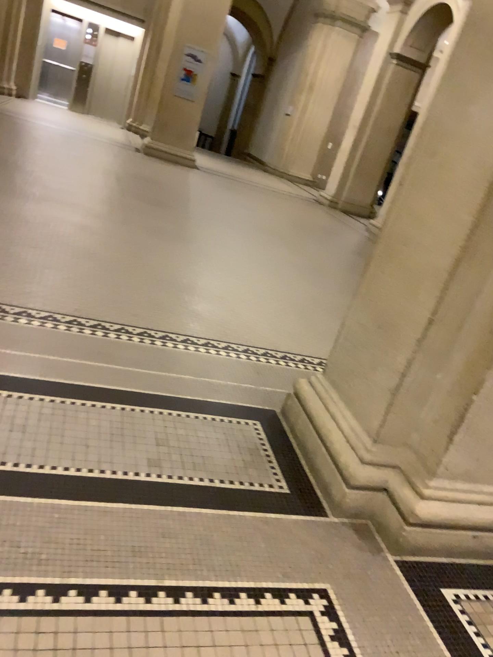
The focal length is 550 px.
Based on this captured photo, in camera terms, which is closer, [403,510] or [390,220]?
[403,510]

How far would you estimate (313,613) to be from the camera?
1578mm

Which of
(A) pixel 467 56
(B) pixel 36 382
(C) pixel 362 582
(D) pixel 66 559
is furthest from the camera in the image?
(B) pixel 36 382

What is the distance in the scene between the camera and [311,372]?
270 cm

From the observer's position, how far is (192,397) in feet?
8.36

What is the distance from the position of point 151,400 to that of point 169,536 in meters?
0.79

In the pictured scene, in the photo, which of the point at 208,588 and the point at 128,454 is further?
the point at 128,454

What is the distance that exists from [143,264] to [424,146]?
104 inches

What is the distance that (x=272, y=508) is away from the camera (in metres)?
1.98

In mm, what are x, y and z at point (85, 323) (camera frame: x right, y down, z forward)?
(-869, 11, 2951)

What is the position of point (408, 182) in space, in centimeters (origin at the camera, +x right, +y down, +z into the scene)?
(61, -52, 206)

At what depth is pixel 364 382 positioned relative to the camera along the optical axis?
7.10 feet

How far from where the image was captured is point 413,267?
6.42 feet

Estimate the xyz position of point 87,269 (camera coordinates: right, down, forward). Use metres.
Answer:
(-1.09, -0.36, 3.75)

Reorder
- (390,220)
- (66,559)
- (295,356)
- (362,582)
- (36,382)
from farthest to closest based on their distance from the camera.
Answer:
1. (295,356)
2. (36,382)
3. (390,220)
4. (362,582)
5. (66,559)

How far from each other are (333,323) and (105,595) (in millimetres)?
3055

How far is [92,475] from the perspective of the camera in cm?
186

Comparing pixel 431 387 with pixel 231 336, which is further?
pixel 231 336

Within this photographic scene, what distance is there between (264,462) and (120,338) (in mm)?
1102

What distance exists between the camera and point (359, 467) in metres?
2.07

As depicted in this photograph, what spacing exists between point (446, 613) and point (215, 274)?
3145 mm

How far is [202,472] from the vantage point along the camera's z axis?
2070 millimetres

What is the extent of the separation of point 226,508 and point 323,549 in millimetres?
358
